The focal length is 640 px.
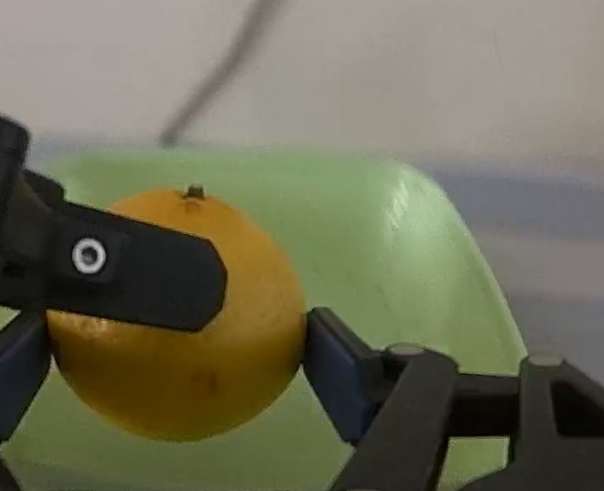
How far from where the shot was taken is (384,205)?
262 millimetres

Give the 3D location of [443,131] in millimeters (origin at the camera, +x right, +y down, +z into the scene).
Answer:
(94, -72, 407)

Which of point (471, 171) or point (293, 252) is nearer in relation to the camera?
point (293, 252)

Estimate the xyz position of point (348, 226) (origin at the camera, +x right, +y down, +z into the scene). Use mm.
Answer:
(20, -8, 273)

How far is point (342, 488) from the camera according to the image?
0.067m

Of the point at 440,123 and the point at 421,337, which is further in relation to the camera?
the point at 440,123

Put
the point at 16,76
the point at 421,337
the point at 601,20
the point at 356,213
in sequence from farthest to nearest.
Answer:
the point at 16,76, the point at 601,20, the point at 356,213, the point at 421,337

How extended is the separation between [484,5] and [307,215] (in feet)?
0.623

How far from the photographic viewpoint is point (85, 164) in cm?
26.1

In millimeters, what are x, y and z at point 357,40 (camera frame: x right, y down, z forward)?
(37, -125, 380)

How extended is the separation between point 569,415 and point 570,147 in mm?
363

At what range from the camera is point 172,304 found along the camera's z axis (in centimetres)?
9.8

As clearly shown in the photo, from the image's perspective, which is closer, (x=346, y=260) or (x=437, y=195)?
(x=437, y=195)

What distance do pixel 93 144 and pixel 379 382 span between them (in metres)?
0.360

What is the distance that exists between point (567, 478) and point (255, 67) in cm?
36.3

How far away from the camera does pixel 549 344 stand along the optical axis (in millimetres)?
259

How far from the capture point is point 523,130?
0.401 metres

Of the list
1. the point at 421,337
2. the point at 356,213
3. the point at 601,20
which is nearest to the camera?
the point at 421,337

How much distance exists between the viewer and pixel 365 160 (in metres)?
0.270

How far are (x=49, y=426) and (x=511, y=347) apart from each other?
15.0 cm

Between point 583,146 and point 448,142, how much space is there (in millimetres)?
98

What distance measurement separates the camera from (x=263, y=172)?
10.73 inches

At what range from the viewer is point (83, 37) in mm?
393
